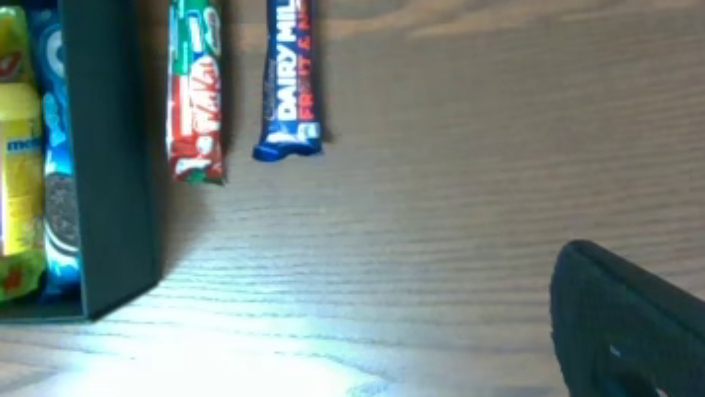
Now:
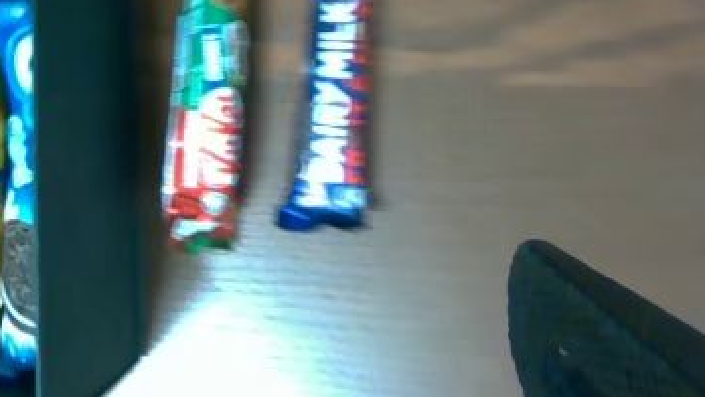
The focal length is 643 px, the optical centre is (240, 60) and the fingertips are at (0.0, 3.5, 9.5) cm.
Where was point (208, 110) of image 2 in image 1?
[195, 74]
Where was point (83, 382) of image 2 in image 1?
[115, 288]
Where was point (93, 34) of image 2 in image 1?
[105, 26]
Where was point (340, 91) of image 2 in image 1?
[291, 51]
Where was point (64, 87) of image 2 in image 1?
[86, 64]
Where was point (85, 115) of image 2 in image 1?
[103, 86]
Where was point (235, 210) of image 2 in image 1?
[222, 152]
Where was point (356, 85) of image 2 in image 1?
[302, 44]
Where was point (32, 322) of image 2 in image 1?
[74, 248]
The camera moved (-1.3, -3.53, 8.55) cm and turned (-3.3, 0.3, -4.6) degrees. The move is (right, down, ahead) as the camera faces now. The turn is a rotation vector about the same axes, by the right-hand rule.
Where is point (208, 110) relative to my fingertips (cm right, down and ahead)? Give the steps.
Same point in image 1: (195, 74)
Lens distortion: small
Corrected for the turn = (195, 74) rotated by (3.3, -0.3, 4.6) degrees = (192, 33)
Shift in y = 33 - 110 = -77 px
Pixels from centre = 33 - 60 = -27 px
Depth = (focal length × move down - pixels from centre × move ahead) / shift = (643 × (-3.53) - (-27) × 8.55) / (-77) = (-2269.79 - (-230.85)) / (-77) = -2038.94 / (-77) = 26.5 cm
Right of the camera = (x - centre x) × depth / focal length = (208 - 240) × 26.5 / 643 = -1.3 cm
Down from the camera = (y - centre y) × depth / focal length = (110 - 60) × 26.5 / 643 = 2.1 cm
From the fingertips = (right, down, depth) - fingertips = (-1.3, 2.1, 26.5) - (0.0, 3.5, 9.5) = (-1.3, -1.4, 17.0) cm
Between the fingers? no
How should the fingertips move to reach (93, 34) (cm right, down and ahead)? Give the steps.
Same point in image 1: (105, 26)
Lens distortion: small
Corrected for the turn = (105, 26) rotated by (3.3, -0.3, 4.6) degrees = (105, -22)
Shift in y = -22 - 34 = -56 px
Pixels from centre = -22 - 60 = -82 px
Depth = (focal length × move down - pixels from centre × move ahead) / shift = (643 × (-3.53) - (-82) × 8.55) / (-56) = (-2269.79 - (-701.1)) / (-56) = -1568.69 / (-56) = 28.0 cm
Right of the camera = (x - centre x) × depth / focal length = (93 - 240) × 28.0 / 643 = -6.4 cm
Down from the camera = (y - centre y) × depth / focal length = (34 - 60) × 28.0 / 643 = -1.1 cm
From the fingertips = (right, down, depth) - fingertips = (-6.4, -1.1, 28.0) - (0.0, 3.5, 9.5) = (-6.4, -4.6, 18.5) cm
Between the fingers? no
